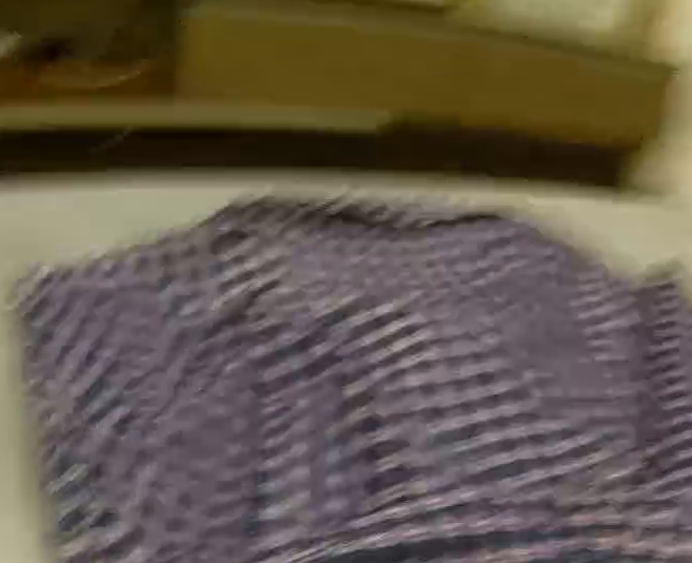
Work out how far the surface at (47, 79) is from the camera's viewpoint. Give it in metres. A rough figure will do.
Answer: 1.4m
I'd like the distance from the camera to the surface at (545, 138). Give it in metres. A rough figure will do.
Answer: 1.9m
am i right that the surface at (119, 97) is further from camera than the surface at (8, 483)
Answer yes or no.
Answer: yes
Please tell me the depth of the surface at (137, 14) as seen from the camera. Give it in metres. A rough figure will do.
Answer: 1.5m
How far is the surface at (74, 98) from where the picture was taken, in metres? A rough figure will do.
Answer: 1.4m
